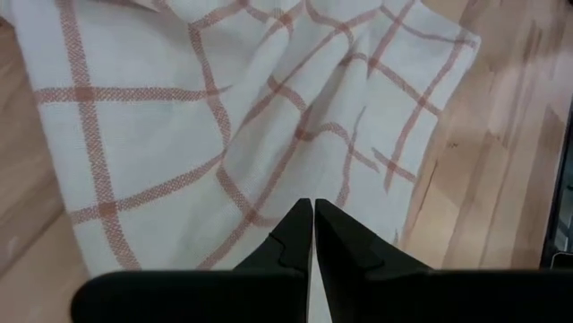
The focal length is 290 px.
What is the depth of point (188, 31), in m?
0.18
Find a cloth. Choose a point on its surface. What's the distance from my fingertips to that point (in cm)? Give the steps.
Where the fingertips would meet: at (315, 215), depth ≈ 11.0 cm
Cloth: at (229, 107), depth ≈ 18.5 cm
Forward = object depth - fingertip depth = 18.5 - 11.0 = 7.5 cm
Right of the fingertips ≈ -4.8 cm
Down from the fingertips ≈ -5.6 cm
Distance = √(forward² + right² + down²) = √(7.5² + (-4.8)² + (-5.6)²) = 10.5 cm
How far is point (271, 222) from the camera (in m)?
0.18
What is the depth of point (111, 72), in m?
0.16
